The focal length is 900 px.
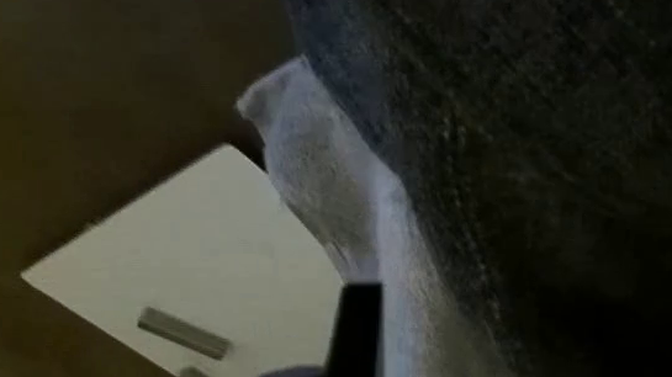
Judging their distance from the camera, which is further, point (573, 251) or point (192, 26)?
point (192, 26)

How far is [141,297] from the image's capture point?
1.871ft

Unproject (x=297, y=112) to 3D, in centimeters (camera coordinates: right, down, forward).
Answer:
(-1.7, -3.4, 41.4)

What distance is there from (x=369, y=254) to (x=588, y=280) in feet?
0.32

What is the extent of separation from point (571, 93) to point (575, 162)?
0.03 metres

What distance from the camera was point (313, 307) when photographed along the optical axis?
540mm

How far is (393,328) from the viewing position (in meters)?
0.38

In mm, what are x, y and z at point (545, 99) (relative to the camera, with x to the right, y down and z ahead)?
(72, -31, 306)

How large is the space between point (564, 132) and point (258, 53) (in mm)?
186

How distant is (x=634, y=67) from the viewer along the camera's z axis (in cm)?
30.4

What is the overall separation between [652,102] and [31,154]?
35.6 centimetres

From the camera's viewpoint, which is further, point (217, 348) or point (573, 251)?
point (217, 348)

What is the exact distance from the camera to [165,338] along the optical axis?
23.17 inches

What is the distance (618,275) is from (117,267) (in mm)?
309

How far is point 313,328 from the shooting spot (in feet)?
1.81

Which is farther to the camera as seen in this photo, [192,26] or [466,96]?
[192,26]

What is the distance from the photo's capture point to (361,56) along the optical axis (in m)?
0.33

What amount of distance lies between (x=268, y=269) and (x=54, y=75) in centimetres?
15.5

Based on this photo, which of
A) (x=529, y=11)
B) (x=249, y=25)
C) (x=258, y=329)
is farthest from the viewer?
(x=258, y=329)

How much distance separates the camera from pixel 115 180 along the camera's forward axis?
0.52 meters

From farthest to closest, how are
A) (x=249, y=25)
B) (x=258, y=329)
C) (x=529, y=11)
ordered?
(x=258, y=329), (x=249, y=25), (x=529, y=11)

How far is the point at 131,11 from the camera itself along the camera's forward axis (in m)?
0.45

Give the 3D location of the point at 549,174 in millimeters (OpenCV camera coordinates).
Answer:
(77, -5, 322)
